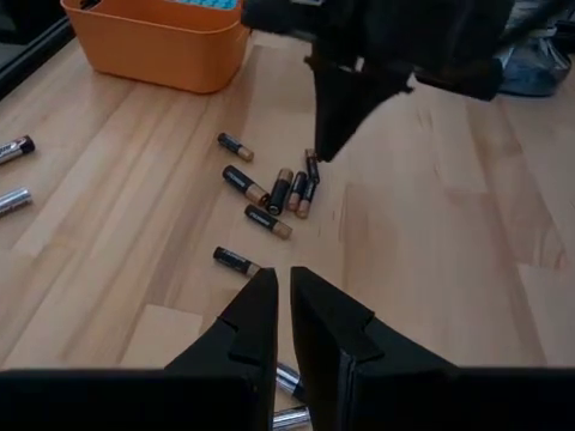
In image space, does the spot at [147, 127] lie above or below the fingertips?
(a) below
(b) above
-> b
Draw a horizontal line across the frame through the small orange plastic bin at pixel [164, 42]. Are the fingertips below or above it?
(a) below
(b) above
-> a
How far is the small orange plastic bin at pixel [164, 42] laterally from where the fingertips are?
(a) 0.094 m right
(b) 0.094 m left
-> b
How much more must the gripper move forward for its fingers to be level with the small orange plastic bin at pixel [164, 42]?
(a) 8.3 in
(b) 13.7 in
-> b
